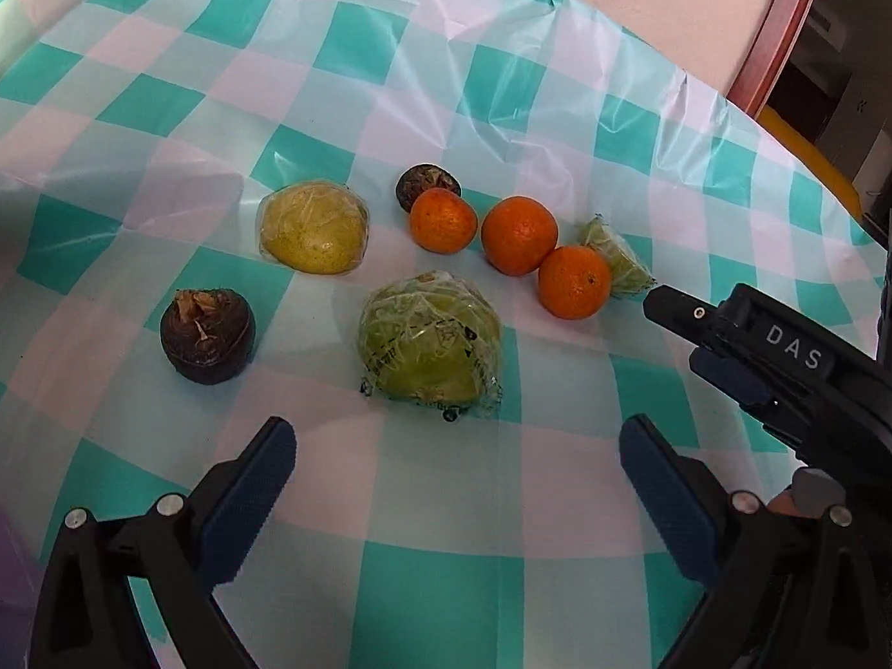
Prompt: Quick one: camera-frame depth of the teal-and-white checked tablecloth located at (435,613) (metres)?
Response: The depth is 0.099 m.

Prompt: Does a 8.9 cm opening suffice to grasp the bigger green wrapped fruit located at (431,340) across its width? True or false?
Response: True

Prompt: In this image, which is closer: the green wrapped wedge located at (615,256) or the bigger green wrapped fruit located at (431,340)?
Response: Closer: the bigger green wrapped fruit

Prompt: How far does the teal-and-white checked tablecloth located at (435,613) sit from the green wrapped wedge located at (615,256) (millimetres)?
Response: 199 mm

